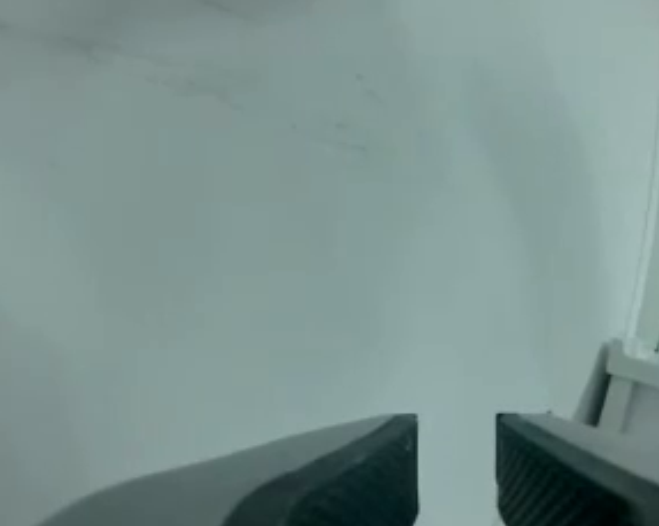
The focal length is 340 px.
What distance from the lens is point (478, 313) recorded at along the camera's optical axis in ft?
1.263

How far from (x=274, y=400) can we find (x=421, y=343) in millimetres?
156

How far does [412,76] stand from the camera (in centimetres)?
29.2

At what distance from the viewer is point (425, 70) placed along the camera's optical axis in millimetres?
296

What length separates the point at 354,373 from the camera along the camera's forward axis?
1.057ft

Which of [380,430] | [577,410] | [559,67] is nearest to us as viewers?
[380,430]

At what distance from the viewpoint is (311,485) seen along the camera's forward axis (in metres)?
0.071

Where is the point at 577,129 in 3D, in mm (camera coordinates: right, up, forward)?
(381, 217, 428)

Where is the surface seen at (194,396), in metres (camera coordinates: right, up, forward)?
(-0.105, -0.098, 0.265)

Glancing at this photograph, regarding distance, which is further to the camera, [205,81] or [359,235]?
[359,235]

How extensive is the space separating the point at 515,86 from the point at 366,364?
37.0 centimetres

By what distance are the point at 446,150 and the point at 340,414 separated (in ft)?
0.914

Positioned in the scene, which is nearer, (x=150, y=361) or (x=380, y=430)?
(x=380, y=430)

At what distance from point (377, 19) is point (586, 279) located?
1.807 feet

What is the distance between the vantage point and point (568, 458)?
6.3 cm

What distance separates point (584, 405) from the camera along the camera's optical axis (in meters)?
0.594

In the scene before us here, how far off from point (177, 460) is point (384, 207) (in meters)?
0.268

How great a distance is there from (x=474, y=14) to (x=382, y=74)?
0.505 ft

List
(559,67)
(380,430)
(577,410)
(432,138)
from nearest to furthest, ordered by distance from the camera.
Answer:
(380,430) < (432,138) < (559,67) < (577,410)

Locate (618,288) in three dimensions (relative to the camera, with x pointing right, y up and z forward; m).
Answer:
(0.639, -0.070, 0.597)

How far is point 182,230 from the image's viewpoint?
0.800 ft

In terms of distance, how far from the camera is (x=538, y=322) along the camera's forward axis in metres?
0.451
